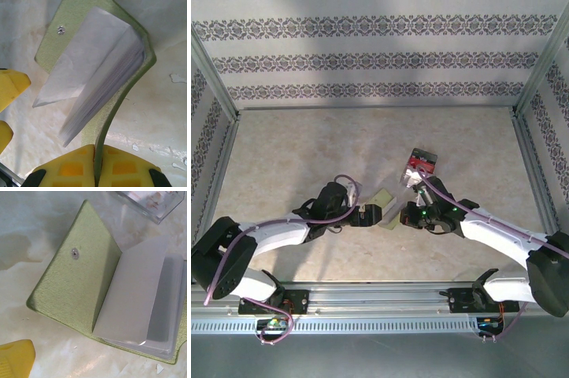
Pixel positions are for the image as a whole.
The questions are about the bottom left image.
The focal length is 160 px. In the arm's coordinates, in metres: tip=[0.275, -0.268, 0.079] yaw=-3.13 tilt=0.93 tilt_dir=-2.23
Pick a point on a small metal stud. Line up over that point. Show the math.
Small metal stud: pixel (75, 253)
Where the gripper would land: (67, 341)
Offset right in the image ~ -0.012 m (measured in the arm's xy plane; from this camera angle, the point appears right of the landing spot)
Offset up in the image ~ 0.070 m
Image right, in the arm's axes = (cos(yaw), sin(yaw)) = (cos(-3.13), sin(-3.13)) = (-1.000, -0.012)
Image up, in the arm's axes = (-sin(yaw), cos(yaw)) = (0.012, -1.000)
Move = offset right * image right + offset up * image up = -0.012 * (-1.000, -0.012) + 0.070 * (0.012, -1.000) = (0.013, -0.070) m
New position = tip + move = (0.275, -0.268) + (0.013, -0.070) = (0.288, -0.338) m
Distance to move = sqrt(0.013**2 + (-0.070)**2) = 0.071 m
Lined up before moving (within 0.02 m)? 0.071 >= 0.02, so no
